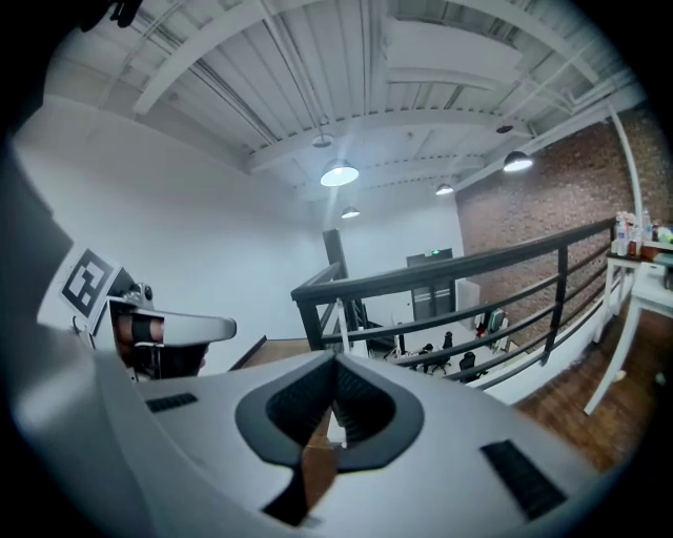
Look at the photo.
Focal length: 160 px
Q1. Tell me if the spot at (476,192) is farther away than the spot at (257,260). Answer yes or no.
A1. Yes

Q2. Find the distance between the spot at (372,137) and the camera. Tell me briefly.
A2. Close to 8.4 feet.

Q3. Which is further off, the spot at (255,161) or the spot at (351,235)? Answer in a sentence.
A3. The spot at (351,235) is further.

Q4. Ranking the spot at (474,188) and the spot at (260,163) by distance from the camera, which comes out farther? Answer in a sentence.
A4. The spot at (474,188) lies farther out.

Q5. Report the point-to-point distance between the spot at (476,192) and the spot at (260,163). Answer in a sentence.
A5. I'd say 20.9 feet.

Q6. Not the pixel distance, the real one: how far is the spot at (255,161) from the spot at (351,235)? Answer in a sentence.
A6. I'd say 13.8 feet.

